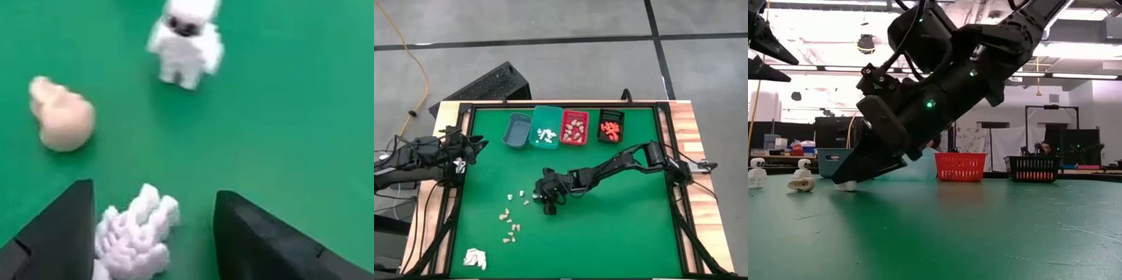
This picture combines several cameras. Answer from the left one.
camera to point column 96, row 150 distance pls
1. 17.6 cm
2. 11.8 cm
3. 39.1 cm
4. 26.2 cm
2
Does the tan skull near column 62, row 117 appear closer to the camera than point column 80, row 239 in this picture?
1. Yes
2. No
2
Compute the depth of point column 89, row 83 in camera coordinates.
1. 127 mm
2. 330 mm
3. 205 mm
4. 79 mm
1
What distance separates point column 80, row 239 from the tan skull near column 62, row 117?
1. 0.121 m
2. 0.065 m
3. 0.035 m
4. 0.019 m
3
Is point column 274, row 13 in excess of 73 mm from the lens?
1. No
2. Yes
2
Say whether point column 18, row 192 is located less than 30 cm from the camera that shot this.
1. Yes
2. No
1
